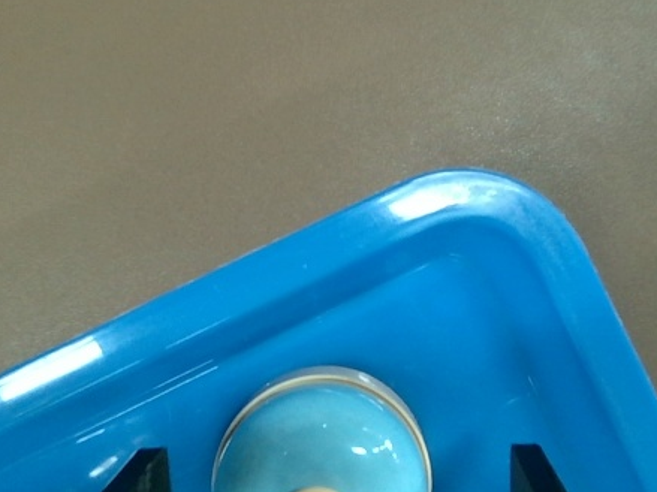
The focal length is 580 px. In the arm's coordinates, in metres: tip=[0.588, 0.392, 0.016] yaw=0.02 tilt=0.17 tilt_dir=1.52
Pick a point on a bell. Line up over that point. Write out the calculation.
Bell: at (321, 488)
Going straight down, the gripper lands at: (339, 456)
Gap right in the image ≈ -0.004 m
Gap up in the image ≈ 0.000 m
Image right, in the arm's axes = (cos(yaw), sin(yaw)) = (cos(0.02), sin(0.02)) = (1.000, 0.020)
Image up, in the arm's axes = (-sin(yaw), cos(yaw)) = (-0.020, 1.000)
Move = gap right × image right + gap up × image up = -0.004 × (1.000, 0.020) + 0.000 × (-0.020, 1.000) = (-0.004, 0.000) m
New position = tip + move = (0.588, 0.392) + (-0.004, 0.000) = (0.584, 0.392) m
Distance to move = √((-0.004)² + 0.000²) = 0.004 m
Lined up before moving (within 0.02 m)? 0.004 < 0.02, so yes
